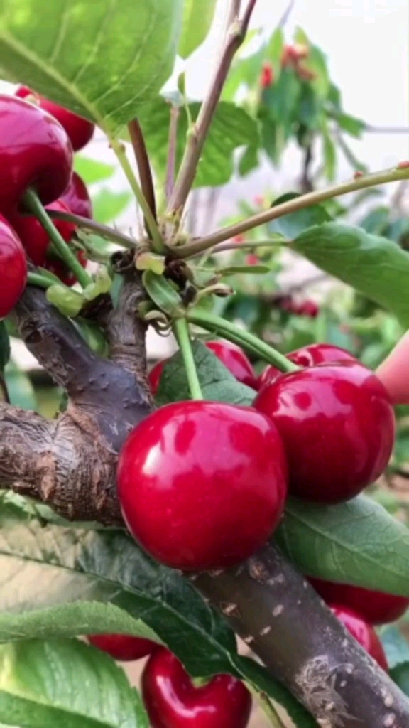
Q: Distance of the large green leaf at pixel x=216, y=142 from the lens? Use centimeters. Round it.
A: 31
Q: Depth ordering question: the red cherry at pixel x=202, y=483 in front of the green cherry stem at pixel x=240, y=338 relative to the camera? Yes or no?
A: Yes
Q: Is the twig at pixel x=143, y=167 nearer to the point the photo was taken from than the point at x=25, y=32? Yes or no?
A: No
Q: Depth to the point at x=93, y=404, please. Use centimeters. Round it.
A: 22
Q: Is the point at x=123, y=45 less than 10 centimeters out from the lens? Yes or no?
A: No
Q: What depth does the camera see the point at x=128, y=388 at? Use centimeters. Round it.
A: 22
